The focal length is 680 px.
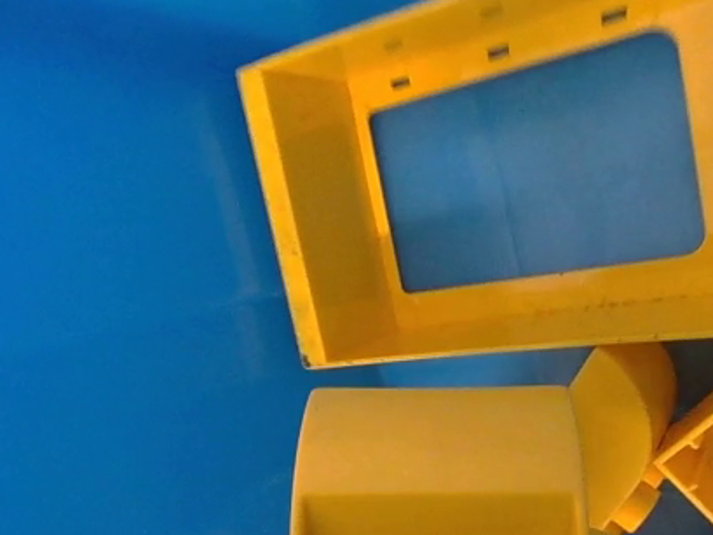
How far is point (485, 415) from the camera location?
82 millimetres

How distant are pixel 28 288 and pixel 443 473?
74 mm

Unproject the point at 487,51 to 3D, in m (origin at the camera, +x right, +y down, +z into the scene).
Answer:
(0.027, -0.044, 0.141)

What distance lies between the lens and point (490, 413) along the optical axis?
8.2cm

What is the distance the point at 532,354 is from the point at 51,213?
100mm

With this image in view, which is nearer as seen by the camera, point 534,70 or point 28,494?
point 28,494

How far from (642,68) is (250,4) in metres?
0.09

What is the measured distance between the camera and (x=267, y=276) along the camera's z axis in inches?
6.15

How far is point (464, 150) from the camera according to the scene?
0.15 metres

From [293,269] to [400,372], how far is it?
0.04m

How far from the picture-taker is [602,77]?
0.13 metres

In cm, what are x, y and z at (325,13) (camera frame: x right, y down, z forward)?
(-0.7, -6.1, 17.0)

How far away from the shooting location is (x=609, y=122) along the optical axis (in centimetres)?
13.3

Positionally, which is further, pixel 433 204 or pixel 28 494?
pixel 433 204

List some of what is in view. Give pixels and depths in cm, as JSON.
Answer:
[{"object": "round-topped orange brick", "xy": [436, 485], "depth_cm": 7.3}]

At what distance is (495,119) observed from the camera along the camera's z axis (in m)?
0.15

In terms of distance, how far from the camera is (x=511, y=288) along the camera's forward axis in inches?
5.90

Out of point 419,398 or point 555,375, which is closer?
point 419,398
